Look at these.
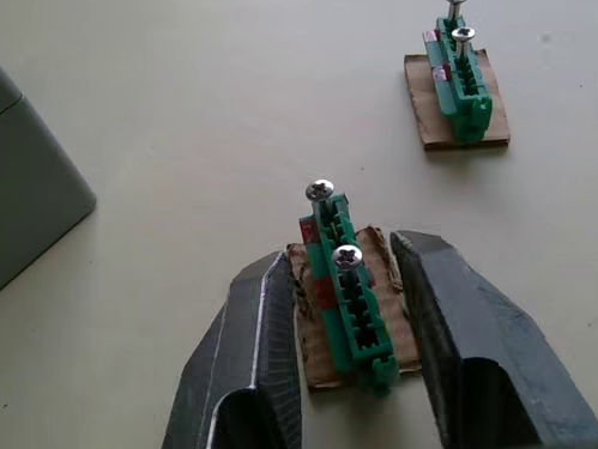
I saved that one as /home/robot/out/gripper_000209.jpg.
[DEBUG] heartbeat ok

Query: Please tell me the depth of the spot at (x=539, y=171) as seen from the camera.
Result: 128 millimetres
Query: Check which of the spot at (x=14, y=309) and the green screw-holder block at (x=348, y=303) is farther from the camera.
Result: the spot at (x=14, y=309)
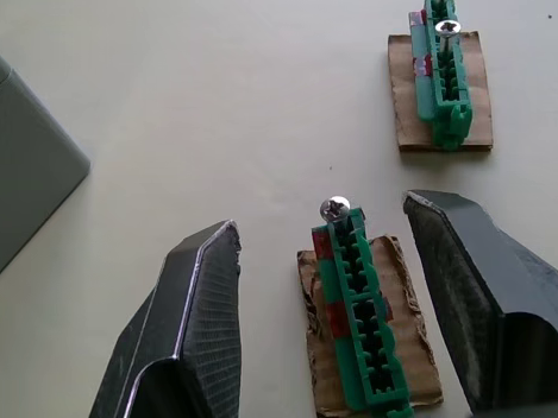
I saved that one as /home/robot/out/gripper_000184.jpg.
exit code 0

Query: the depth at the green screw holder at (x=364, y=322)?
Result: 103 millimetres
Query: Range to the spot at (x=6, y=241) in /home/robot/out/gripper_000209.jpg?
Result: 126 millimetres
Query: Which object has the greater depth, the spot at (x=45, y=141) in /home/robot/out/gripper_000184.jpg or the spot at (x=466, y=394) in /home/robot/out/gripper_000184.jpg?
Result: the spot at (x=45, y=141) in /home/robot/out/gripper_000184.jpg
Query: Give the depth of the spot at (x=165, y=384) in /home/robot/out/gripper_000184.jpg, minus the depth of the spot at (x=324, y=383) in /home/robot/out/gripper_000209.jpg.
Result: -42 millimetres
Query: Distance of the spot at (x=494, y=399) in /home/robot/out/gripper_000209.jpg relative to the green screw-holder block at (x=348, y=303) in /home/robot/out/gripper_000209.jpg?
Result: 36 millimetres
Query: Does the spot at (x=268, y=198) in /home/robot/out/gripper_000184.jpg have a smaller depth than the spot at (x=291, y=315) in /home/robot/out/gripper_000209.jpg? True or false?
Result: false
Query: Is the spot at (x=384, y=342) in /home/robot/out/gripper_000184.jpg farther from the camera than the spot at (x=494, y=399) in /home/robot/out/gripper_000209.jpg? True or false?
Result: true
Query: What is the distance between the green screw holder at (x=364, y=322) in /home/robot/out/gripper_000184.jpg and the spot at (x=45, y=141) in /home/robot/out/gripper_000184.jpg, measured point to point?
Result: 104 millimetres
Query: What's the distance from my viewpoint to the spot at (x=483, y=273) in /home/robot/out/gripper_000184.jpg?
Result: 66 millimetres
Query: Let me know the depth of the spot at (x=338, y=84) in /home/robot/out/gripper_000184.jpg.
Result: 156 millimetres
